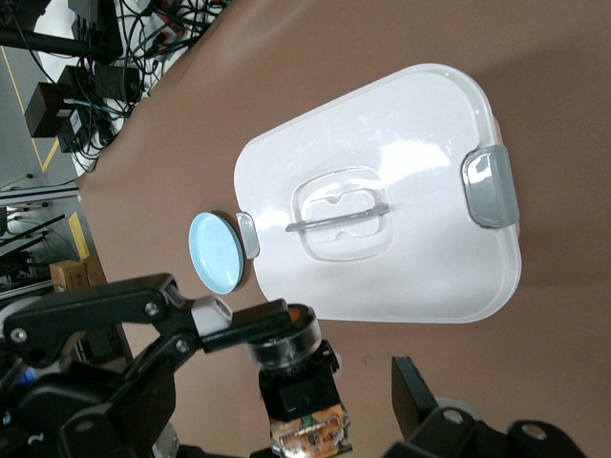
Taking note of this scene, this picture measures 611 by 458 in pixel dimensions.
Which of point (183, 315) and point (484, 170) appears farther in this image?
point (484, 170)

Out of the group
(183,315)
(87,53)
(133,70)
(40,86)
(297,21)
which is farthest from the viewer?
(40,86)

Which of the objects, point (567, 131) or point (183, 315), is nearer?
point (183, 315)

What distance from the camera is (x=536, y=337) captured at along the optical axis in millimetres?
442

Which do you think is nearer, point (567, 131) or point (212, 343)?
point (212, 343)

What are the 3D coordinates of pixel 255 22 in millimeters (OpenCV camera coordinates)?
(-90, -358, 631)

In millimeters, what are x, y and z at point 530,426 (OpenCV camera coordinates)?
(58, 52, 96)

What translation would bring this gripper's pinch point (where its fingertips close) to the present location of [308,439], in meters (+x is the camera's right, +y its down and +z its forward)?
(0.011, 0.035, 0.003)

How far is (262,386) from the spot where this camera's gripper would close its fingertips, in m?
0.029

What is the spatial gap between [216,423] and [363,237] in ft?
2.888

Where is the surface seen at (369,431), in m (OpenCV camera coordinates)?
(0.111, 0.357, 0.650)

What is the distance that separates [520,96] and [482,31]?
88 mm

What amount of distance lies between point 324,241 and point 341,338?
0.936ft

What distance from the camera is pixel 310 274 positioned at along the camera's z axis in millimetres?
456

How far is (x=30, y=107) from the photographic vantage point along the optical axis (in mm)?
1185

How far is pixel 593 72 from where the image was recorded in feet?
1.185

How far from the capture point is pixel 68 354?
0.184 meters

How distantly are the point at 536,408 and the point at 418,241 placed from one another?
0.978 feet

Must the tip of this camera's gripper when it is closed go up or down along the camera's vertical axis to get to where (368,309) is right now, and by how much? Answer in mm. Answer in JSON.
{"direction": "down", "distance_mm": 28}

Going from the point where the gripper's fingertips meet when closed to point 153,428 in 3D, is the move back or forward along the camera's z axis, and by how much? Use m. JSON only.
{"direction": "back", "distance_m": 0.036}

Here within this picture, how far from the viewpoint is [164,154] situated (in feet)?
2.986

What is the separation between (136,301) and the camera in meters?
0.173

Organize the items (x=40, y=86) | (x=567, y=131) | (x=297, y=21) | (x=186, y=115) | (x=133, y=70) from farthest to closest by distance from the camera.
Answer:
(x=40, y=86) > (x=133, y=70) > (x=186, y=115) > (x=297, y=21) > (x=567, y=131)

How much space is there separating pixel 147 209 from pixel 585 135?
97.9 cm

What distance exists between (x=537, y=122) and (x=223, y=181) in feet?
1.875

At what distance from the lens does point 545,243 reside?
41.7 cm

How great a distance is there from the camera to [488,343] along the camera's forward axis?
482 mm
